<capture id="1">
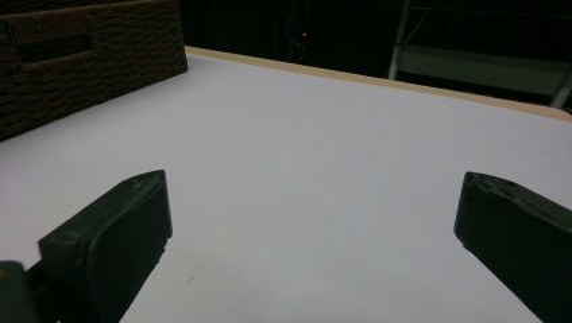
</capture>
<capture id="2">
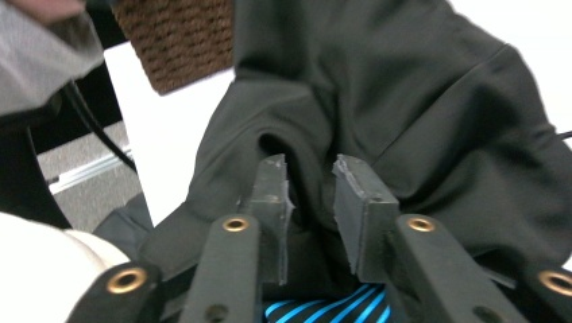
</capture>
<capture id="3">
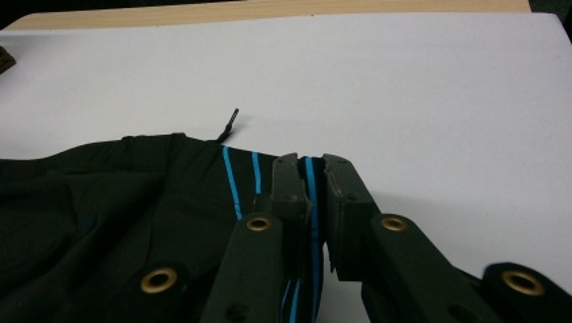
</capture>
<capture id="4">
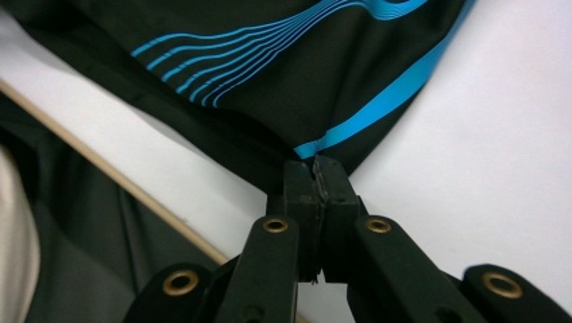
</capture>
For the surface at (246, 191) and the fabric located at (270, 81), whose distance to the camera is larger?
The fabric located at (270, 81).
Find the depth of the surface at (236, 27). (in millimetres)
166 mm.
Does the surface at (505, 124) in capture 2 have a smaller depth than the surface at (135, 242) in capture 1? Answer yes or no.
No.
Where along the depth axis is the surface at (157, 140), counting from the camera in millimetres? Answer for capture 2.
273 mm.
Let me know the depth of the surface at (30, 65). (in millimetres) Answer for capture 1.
333 mm.
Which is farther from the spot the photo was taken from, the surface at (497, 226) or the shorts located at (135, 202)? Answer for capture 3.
The shorts located at (135, 202).
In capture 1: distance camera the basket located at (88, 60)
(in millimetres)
381 mm.
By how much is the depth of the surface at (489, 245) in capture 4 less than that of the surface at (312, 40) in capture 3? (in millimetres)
145 mm.
